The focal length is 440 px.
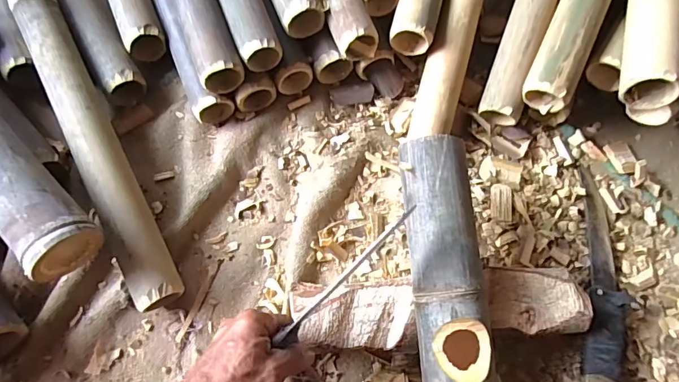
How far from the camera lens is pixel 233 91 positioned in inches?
22.41

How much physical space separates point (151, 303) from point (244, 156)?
0.700 feet

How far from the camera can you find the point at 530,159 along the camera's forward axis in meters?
0.60

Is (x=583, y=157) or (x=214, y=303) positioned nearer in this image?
(x=214, y=303)

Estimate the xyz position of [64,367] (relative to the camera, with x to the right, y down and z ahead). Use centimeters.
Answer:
(-30.8, 19.8, 48.9)

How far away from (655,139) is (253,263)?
0.58 m

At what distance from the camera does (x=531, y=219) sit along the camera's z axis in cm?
57.1

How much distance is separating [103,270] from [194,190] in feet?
0.47

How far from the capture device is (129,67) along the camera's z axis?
22.75 inches

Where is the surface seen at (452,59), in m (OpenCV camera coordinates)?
(0.148, -0.173, 0.573)

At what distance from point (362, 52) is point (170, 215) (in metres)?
0.33

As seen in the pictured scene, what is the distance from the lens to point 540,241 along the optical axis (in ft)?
1.82

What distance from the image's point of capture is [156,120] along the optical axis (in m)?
0.61

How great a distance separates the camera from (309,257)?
0.54 metres

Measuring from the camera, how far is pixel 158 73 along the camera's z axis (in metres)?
0.63

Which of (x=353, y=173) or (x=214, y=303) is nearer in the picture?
(x=214, y=303)

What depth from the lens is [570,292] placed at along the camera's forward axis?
0.48 metres

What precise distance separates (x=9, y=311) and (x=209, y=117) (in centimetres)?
31.8

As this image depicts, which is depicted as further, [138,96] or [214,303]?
[138,96]

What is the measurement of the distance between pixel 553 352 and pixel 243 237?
0.40m

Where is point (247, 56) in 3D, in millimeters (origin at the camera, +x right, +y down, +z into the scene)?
(-115, -168, 545)
